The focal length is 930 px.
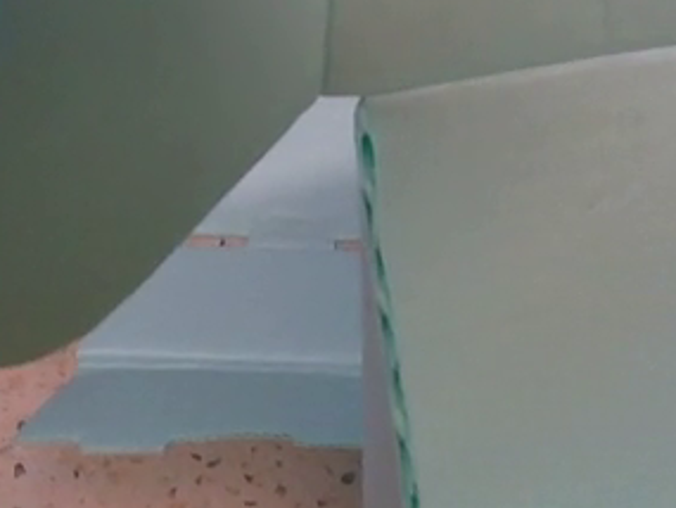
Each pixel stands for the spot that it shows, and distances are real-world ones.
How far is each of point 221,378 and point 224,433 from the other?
3.2cm

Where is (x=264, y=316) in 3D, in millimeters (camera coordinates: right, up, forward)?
(-19, -17, 246)

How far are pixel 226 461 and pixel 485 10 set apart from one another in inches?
6.65

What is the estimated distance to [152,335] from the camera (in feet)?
0.80

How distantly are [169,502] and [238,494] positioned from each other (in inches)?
0.61

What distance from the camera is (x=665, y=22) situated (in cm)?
7.3

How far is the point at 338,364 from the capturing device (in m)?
0.23

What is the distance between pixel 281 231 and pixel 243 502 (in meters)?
0.09

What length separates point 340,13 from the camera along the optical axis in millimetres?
62

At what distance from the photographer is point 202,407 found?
0.697 ft

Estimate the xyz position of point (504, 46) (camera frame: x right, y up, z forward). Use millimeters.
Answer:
(13, 16, 69)

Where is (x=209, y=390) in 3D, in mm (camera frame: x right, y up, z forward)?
(-30, -33, 222)

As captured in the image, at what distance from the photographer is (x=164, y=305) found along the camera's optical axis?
251 mm

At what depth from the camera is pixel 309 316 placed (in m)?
0.24

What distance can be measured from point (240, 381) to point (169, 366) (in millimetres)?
22

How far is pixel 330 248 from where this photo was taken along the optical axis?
26.3 cm

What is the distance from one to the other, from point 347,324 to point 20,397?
8.3cm

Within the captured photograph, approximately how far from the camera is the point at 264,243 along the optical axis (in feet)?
0.87
